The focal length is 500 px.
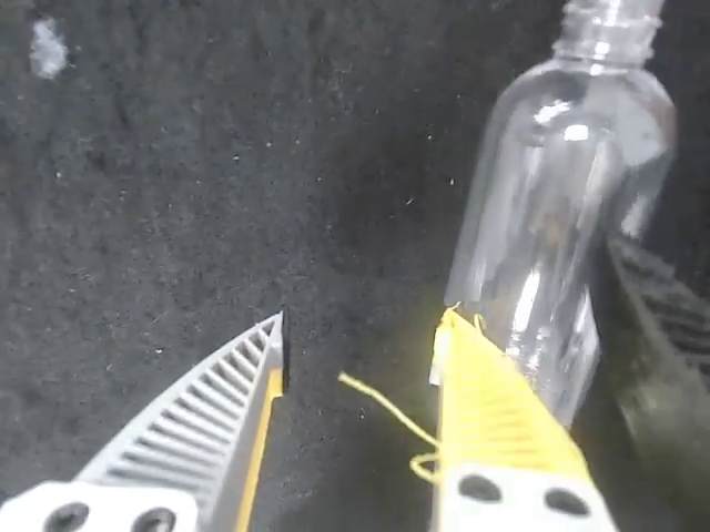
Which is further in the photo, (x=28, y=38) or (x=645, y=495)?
(x=645, y=495)

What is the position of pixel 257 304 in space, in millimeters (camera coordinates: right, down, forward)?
(-26, 14, 156)

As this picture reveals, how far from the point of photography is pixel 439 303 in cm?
15.8

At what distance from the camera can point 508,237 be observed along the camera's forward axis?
0.12 metres

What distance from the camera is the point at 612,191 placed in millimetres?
105

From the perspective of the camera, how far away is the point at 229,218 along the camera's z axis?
0.478 ft

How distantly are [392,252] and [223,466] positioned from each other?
3.33 inches

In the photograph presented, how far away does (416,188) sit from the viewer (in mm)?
144

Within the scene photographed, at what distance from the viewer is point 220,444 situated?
0.285 feet

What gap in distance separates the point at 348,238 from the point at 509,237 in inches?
1.95

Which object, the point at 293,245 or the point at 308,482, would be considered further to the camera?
the point at 308,482

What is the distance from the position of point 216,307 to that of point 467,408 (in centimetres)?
8.9

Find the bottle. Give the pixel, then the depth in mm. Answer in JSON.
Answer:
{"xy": [559, 211], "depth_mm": 108}

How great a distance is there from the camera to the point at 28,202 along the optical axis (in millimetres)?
143

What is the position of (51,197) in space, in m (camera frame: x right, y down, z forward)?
(-0.081, -0.017, 0.142)

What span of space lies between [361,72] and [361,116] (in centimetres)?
1.1

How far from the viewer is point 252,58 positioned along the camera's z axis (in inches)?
5.15

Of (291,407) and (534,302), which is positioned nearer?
(534,302)
